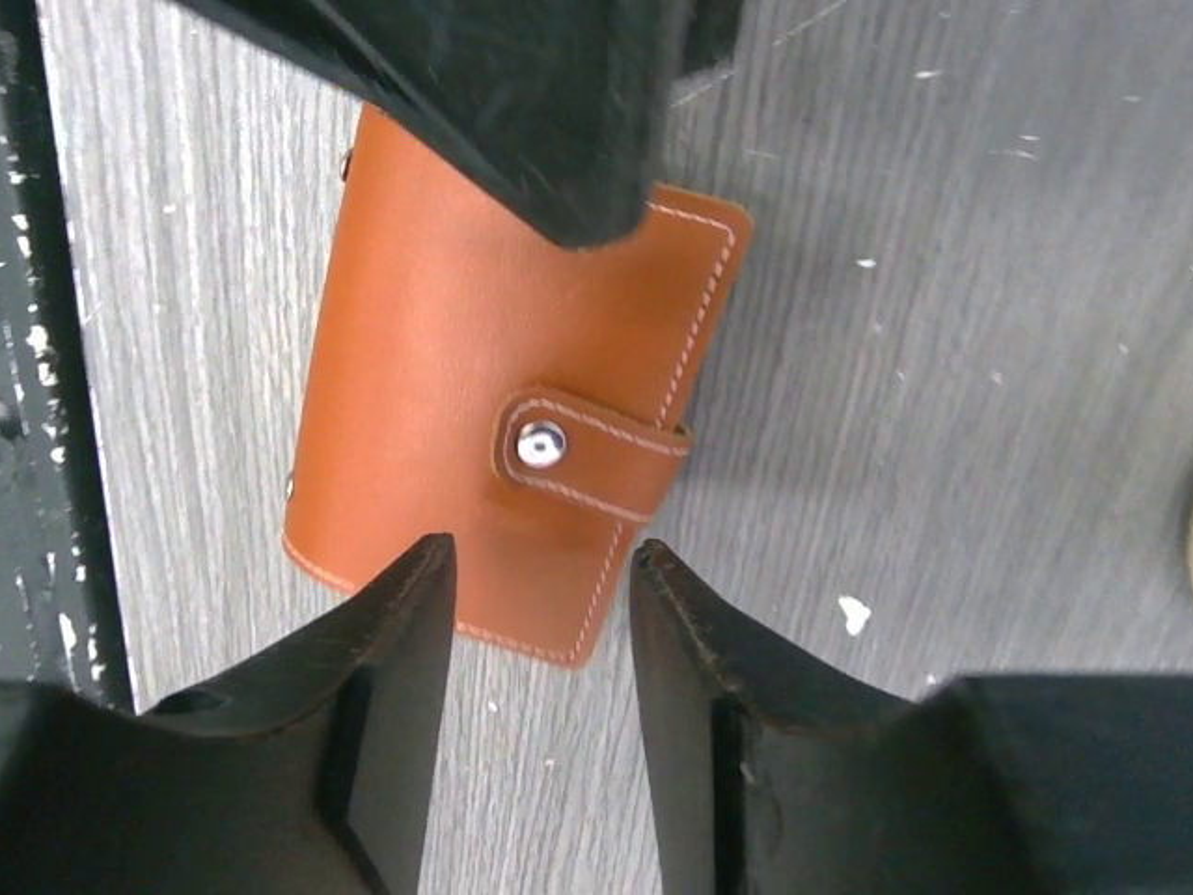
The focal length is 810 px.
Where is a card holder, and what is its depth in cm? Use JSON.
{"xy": [511, 353], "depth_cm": 14.9}
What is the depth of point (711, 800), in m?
0.074
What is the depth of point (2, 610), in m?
0.227
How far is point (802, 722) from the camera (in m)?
0.065
